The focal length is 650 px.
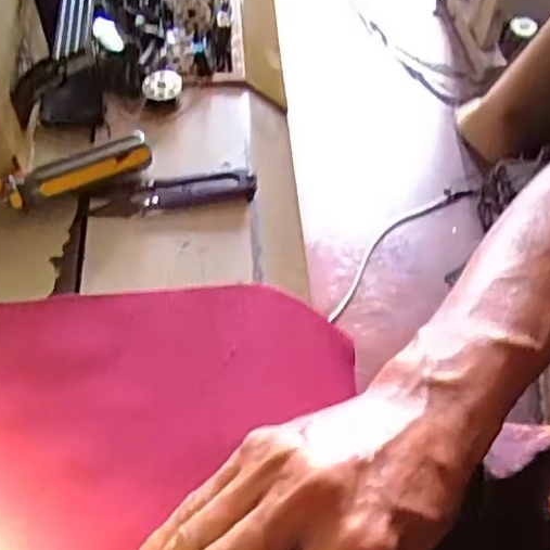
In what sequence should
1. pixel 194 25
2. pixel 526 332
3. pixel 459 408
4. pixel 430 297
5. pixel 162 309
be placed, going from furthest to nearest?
pixel 430 297 > pixel 194 25 > pixel 162 309 > pixel 526 332 > pixel 459 408

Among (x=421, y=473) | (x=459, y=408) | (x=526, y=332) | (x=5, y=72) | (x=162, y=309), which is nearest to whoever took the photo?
(x=421, y=473)

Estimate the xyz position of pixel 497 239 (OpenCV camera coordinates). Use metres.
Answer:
(0.110, -0.015, 0.344)

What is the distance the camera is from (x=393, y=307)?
1.314 meters

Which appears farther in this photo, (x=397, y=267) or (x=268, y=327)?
(x=397, y=267)

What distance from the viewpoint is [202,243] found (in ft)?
1.189

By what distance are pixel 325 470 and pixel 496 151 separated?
5.375ft

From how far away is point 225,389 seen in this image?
11.98 inches

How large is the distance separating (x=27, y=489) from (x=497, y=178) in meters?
1.312

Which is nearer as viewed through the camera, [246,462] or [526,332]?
[246,462]

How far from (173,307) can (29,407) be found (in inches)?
3.39

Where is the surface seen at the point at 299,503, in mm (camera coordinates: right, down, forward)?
(8, 76, 208)

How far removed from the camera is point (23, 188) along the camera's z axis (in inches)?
14.45

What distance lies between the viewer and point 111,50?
451 mm

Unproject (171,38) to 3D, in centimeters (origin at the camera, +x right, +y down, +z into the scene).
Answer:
(-7.3, -15.9, 47.6)

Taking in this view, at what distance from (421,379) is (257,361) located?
8.2 cm

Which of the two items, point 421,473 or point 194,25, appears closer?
point 421,473

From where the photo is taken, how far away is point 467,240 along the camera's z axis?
1.432 m

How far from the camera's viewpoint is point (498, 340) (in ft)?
0.948

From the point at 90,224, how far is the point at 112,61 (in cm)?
13.2

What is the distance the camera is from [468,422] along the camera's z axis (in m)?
0.264

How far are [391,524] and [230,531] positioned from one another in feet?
0.177

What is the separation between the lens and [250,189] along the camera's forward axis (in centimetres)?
39.0
